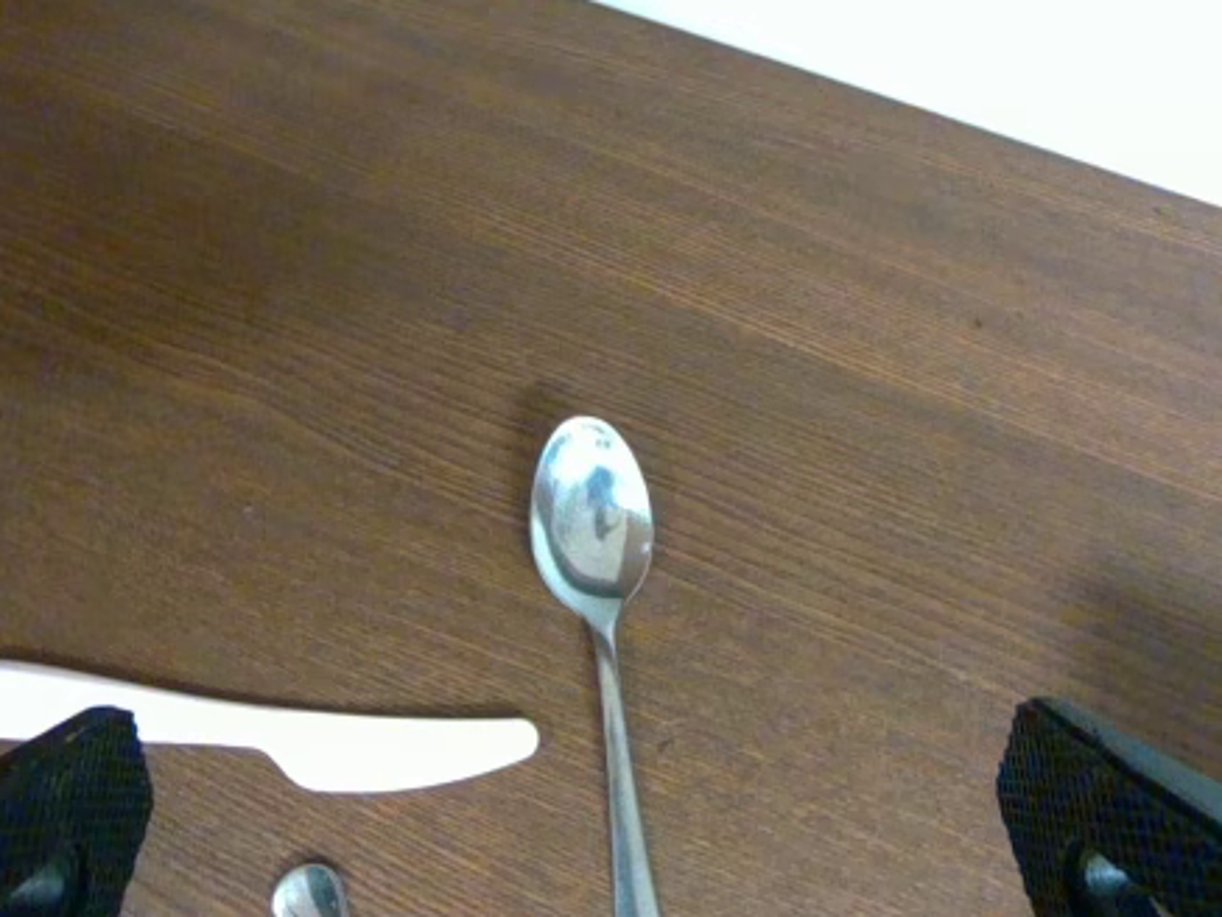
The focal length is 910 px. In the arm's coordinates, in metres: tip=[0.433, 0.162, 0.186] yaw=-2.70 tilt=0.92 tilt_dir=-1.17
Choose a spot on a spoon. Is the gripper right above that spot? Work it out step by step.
Spoon: at (588, 504)
Where the gripper would land: (539, 841)
Offset right in the picture ~ 0.013 m
Offset up in the picture ~ 0.100 m
Picture right, in the arm's axes = (cos(yaw), sin(yaw)) = (cos(-2.70), sin(-2.70)) = (-0.904, -0.427)
Picture up, in the arm's axes = (-sin(yaw), cos(yaw)) = (0.427, -0.904)
Move = offset right * picture right + offset up * picture up = 0.013 * (-0.904, -0.427) + 0.100 * (0.427, -0.904) = (0.031, -0.096) m
Goal = tip + move = (0.433, 0.162) + (0.031, -0.096) = (0.464, 0.066) m
Distance to move = sqrt(0.031**2 + (-0.096)**2) = 0.101 m
Lined up (within 0.02 m)? 0.101 >= 0.02, so no
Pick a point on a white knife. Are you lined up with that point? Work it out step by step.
White knife: at (345, 753)
Where the gripper would land: (539, 841)
Offset right in the picture ~ -0.060 m
Offset up in the picture ~ 0.024 m
Picture right, in the arm's axes = (cos(yaw), sin(yaw)) = (cos(-2.70), sin(-2.70)) = (-0.904, -0.427)
Picture up, in the arm's axes = (-sin(yaw), cos(yaw)) = (0.427, -0.904)
Move = offset right * picture right + offset up * picture up = -0.060 * (-0.904, -0.427) + 0.024 * (0.427, -0.904) = (0.064, 0.004) m
Goal = tip + move = (0.433, 0.162) + (0.064, 0.004) = (0.497, 0.166) m
Distance to move = sqrt(0.064**2 + 0.004**2) = 0.064 m
Lined up (within 0.02 m)? 0.064 >= 0.02, so no
